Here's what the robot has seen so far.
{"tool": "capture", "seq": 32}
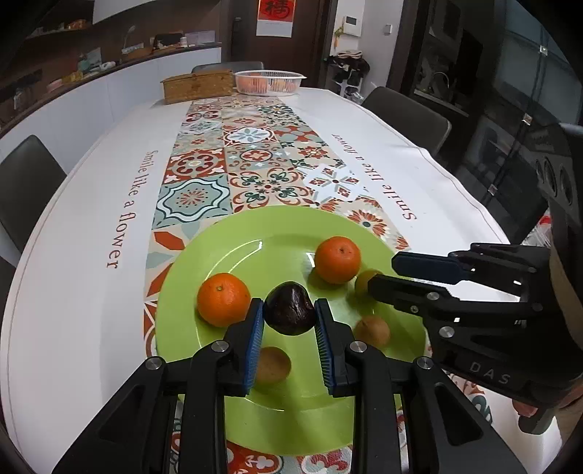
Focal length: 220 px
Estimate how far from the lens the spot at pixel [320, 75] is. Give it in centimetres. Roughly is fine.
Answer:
About 165 cm
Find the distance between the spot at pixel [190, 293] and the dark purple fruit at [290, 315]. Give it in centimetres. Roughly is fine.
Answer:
About 10 cm
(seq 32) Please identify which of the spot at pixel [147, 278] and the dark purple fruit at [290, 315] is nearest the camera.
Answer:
The dark purple fruit at [290, 315]
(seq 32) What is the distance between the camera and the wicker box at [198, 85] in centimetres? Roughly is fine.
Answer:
About 57 cm
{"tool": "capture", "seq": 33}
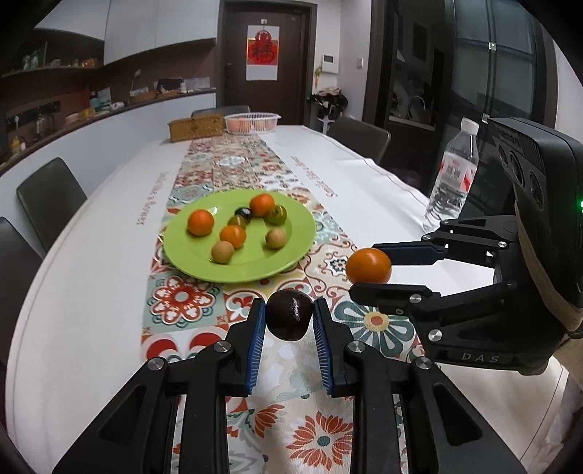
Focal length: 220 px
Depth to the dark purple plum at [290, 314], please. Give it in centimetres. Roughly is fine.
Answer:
About 11 cm
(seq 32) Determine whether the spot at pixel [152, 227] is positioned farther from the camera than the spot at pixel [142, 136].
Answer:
No
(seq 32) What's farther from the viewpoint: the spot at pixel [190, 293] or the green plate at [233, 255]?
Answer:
The green plate at [233, 255]
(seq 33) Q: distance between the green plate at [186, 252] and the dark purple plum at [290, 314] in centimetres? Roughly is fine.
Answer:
About 21 cm
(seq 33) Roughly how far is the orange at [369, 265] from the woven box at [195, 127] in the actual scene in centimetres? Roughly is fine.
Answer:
About 99 cm
